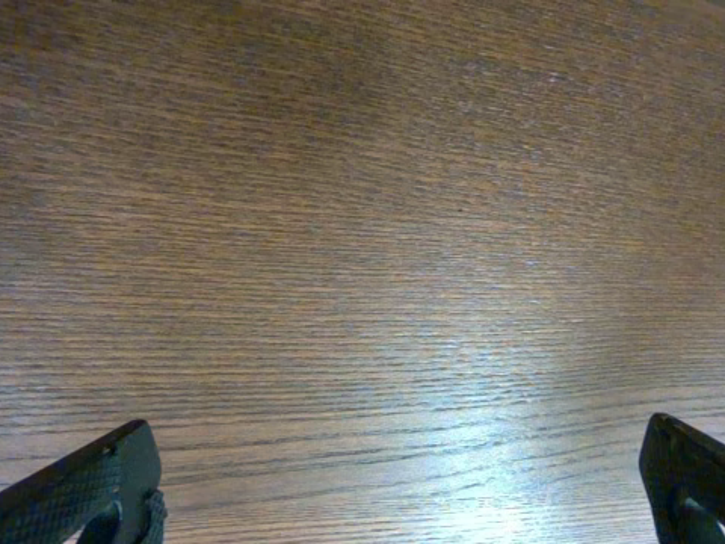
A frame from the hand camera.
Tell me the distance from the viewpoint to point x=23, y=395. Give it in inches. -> 5.4 inches.
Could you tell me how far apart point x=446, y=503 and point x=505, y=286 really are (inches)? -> 3.2 inches.
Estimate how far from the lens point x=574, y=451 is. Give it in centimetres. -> 17.8 centimetres.
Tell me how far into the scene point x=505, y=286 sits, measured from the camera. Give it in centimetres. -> 15.6 centimetres.
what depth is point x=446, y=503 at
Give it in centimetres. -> 17.2 centimetres.
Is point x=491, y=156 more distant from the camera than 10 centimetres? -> Yes.
